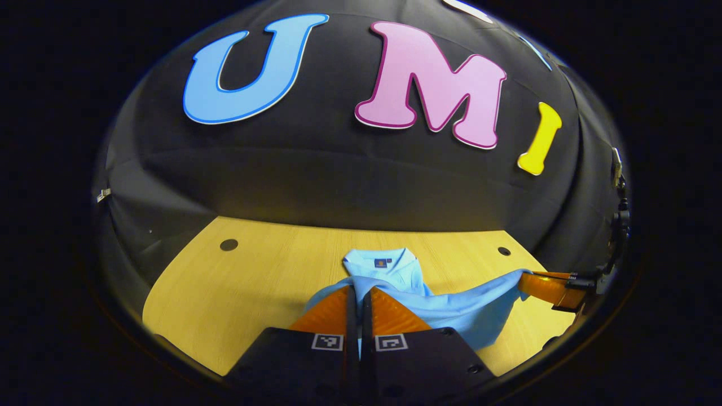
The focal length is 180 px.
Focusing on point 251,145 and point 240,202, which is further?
point 240,202

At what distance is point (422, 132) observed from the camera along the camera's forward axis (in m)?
0.318

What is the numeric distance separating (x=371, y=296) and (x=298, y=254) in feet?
1.062

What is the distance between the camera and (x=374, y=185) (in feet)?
1.303

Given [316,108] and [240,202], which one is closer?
[316,108]

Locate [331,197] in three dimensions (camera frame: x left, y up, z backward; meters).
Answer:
(0.069, 0.022, -0.421)

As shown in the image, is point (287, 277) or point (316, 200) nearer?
point (287, 277)

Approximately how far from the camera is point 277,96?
0.818ft

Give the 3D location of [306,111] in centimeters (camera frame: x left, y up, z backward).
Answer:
(10.0, 19.8, -28.0)

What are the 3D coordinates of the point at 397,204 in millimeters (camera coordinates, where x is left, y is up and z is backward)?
(-90, 4, -438)

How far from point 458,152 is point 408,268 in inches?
12.37

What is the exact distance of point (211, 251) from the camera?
339 millimetres

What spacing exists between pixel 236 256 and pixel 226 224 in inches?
7.12

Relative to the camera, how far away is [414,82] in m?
0.254

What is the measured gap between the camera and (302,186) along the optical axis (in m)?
0.395

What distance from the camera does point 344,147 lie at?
333mm

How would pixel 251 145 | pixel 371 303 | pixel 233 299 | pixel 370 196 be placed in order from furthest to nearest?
pixel 370 196 > pixel 251 145 > pixel 233 299 > pixel 371 303

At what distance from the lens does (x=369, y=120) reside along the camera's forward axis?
298 mm

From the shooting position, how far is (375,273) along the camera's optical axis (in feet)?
1.190

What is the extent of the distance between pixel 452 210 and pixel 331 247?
34.3cm

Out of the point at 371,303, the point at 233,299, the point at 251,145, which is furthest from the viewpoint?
the point at 251,145

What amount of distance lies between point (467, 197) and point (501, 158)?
0.517 ft

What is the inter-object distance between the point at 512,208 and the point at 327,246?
60.8 cm
